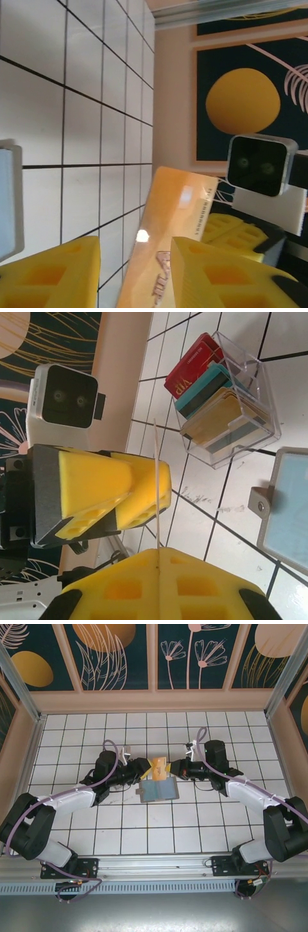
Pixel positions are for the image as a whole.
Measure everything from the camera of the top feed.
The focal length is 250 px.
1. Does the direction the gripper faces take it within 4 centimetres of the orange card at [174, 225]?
Yes
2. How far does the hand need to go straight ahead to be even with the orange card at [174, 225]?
Around 1.7 centimetres to go.
